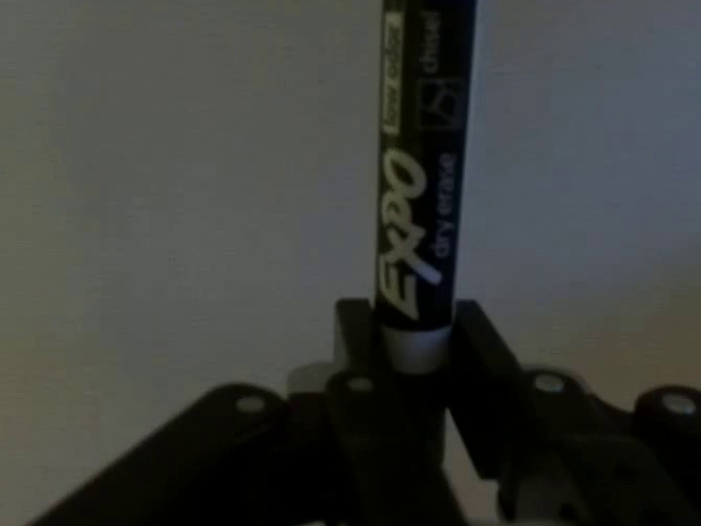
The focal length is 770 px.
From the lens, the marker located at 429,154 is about 0.14 m away.
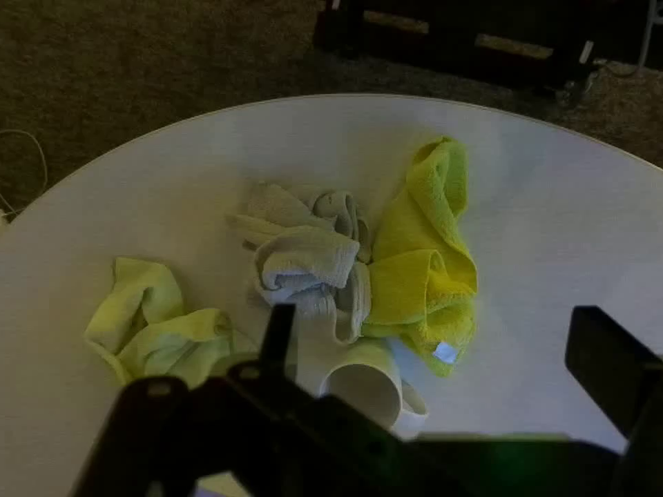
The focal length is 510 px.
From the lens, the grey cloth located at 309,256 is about 0.50 m away.
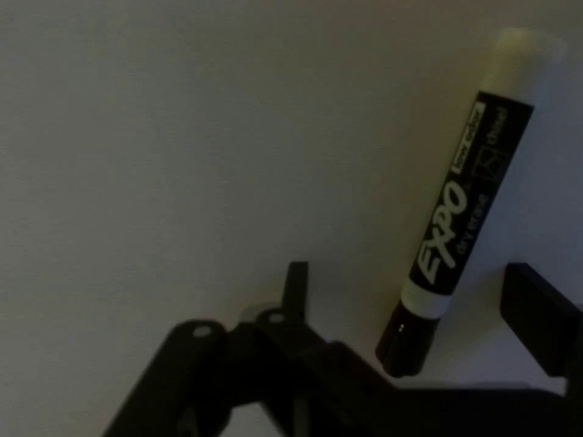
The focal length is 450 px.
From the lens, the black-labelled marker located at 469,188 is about 0.13 m away.
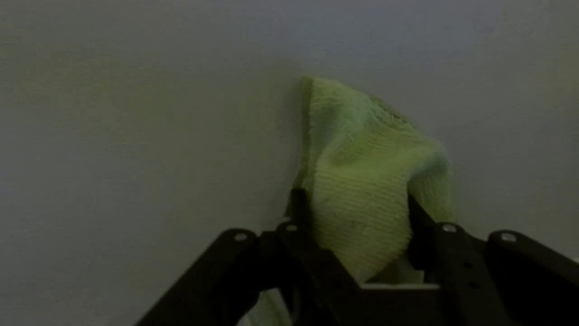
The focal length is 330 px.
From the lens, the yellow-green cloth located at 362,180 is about 0.14 m away.
